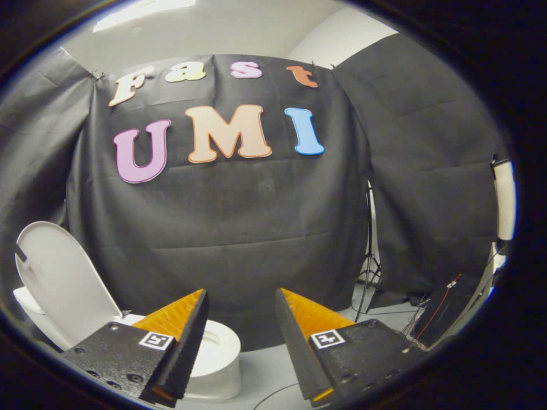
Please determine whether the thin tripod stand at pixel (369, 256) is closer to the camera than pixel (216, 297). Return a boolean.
false
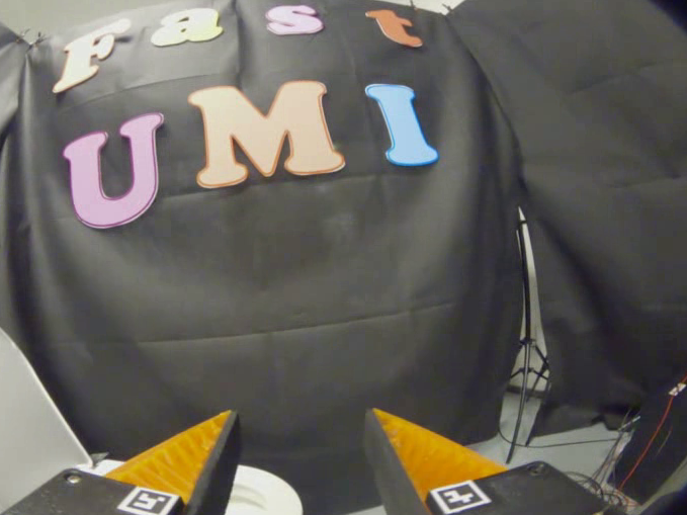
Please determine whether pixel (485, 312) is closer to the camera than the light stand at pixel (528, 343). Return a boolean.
true
